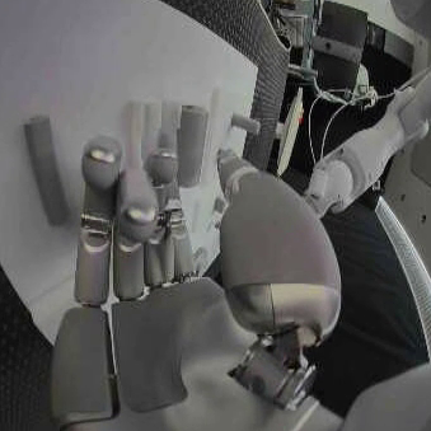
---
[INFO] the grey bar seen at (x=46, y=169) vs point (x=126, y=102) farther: Point (x=126, y=102)
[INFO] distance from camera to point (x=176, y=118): 0.145 metres
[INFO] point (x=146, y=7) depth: 0.073 metres
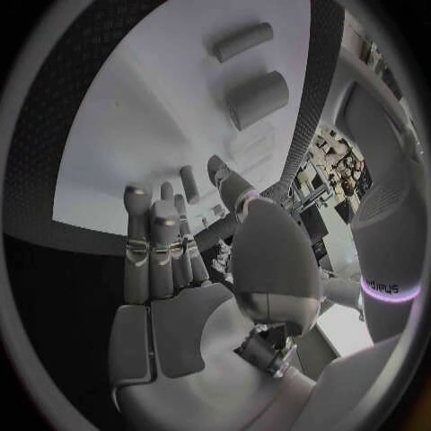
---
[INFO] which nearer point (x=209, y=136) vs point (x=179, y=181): Point (x=209, y=136)
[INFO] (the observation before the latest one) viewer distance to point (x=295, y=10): 0.710 metres
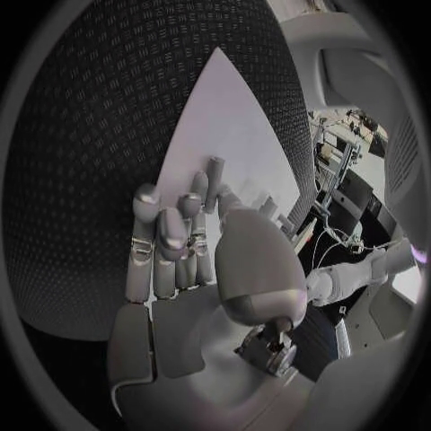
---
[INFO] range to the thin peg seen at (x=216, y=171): 0.115 metres
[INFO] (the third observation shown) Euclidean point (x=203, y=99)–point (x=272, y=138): 0.109 metres
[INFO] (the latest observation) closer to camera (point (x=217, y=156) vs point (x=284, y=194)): Point (x=217, y=156)
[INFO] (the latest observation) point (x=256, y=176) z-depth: 0.163 metres
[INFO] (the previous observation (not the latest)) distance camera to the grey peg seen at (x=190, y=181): 0.147 metres
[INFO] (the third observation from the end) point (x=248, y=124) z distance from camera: 0.224 metres
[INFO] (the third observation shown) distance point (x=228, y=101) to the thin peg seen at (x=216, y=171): 0.056 metres
